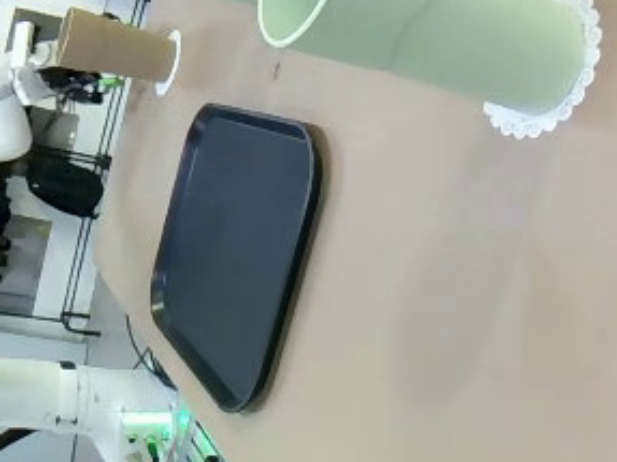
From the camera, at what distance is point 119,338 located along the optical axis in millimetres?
4055

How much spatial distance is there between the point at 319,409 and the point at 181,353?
274 mm

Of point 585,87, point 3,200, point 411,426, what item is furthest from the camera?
point 3,200

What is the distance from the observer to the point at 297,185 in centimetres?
66.7

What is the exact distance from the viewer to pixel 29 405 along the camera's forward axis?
1084mm

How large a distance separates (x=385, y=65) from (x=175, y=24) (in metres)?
0.80

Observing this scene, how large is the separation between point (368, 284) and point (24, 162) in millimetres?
4042

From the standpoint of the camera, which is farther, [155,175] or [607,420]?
[155,175]

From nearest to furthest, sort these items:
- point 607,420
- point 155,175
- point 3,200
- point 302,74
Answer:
point 607,420, point 302,74, point 155,175, point 3,200

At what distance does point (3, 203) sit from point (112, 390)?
3.39 metres

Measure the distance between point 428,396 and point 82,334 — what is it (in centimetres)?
445.7

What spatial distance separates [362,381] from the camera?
53.2 cm

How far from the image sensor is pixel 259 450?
64.3cm

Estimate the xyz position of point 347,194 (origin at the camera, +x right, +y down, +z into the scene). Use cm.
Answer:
(3.0, -2.8, 59.5)

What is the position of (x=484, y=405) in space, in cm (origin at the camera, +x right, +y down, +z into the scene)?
(10.0, 9.5, 42.3)

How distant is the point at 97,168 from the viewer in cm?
444.7

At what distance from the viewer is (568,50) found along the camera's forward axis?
398 millimetres

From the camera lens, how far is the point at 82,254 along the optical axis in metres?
4.66

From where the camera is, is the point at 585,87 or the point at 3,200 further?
the point at 3,200

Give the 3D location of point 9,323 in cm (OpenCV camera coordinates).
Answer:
(-179.9, 53.9, 444.9)

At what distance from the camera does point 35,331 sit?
451.3 cm

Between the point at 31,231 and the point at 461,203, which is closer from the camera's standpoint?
the point at 461,203

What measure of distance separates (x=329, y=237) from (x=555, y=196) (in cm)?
23.2
